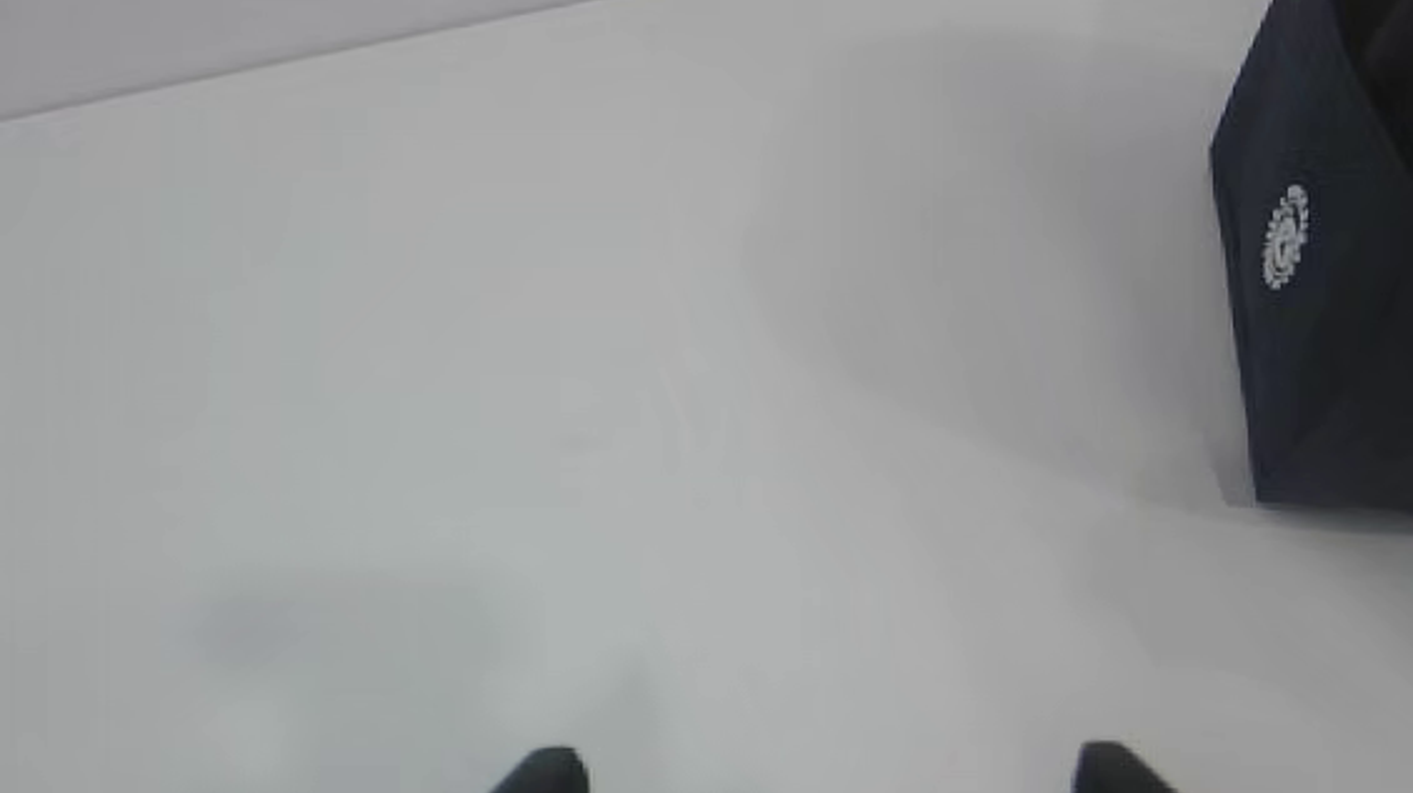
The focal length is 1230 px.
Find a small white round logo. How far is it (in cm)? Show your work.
Position in the image: (1286, 236)
Endpoints: (1270, 285), (1301, 185)
Size in pixels = √((1301 − 1270)² + (285 − 185)²) = 105 px
Real size ≈ 3.7 cm
Depth = focal length × real size ÷ size in pixels = 1230 × 3.7 ÷ 105 = 43.3 cm
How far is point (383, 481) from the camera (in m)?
0.49
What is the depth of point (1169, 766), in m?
0.40
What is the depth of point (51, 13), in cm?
61.4
